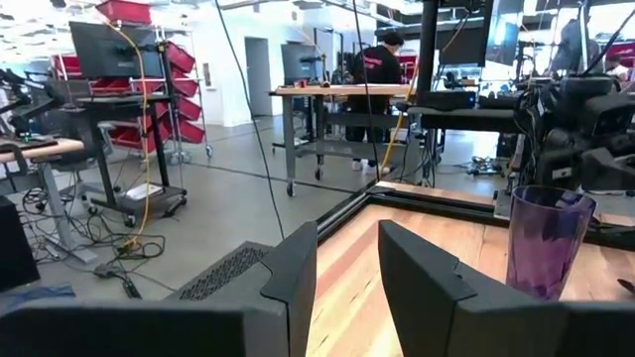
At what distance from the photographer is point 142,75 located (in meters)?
2.501

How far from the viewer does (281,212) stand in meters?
2.745

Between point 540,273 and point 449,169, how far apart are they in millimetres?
3594

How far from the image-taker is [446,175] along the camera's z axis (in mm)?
3601

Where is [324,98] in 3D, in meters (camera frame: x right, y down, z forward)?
(0.051, -0.876, 3.405)

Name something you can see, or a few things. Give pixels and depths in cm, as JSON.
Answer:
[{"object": "wooden workbench", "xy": [342, 90], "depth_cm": 254.1}]

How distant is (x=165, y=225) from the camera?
8.423ft

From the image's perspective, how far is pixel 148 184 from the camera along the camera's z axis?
9.303ft

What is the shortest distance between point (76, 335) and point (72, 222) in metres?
3.080

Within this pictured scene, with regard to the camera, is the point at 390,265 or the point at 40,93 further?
the point at 40,93

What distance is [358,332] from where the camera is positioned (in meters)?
0.412

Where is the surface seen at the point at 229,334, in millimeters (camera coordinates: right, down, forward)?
(-10, 16, 34)

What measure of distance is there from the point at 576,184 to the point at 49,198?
8.740 ft

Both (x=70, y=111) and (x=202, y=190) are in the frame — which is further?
(x=202, y=190)

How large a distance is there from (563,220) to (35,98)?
2828mm

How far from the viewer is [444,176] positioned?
3563mm

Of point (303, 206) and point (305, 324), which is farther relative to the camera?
point (303, 206)

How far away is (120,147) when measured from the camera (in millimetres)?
4122
